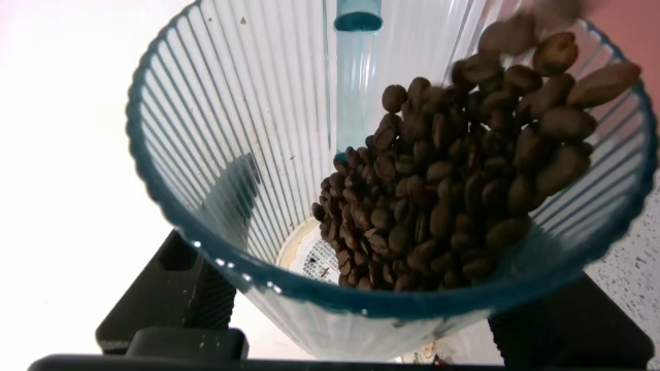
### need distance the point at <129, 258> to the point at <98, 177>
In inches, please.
3.4 inches

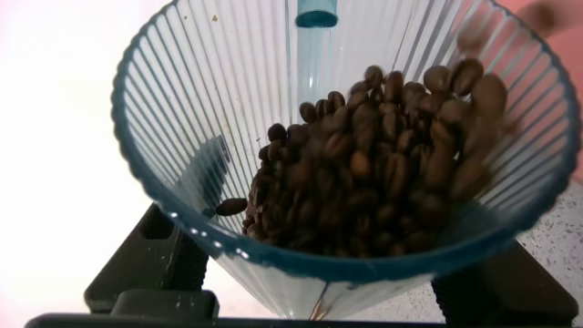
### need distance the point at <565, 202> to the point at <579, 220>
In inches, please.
0.4 inches

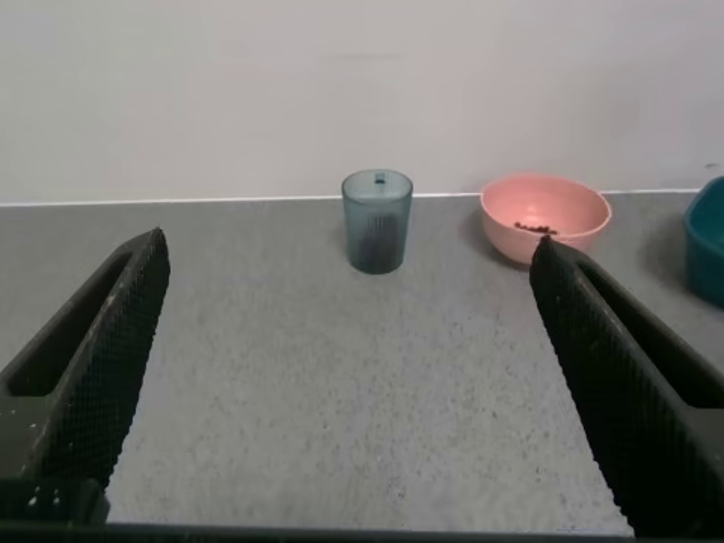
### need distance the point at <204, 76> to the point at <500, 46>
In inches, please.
15.9 inches

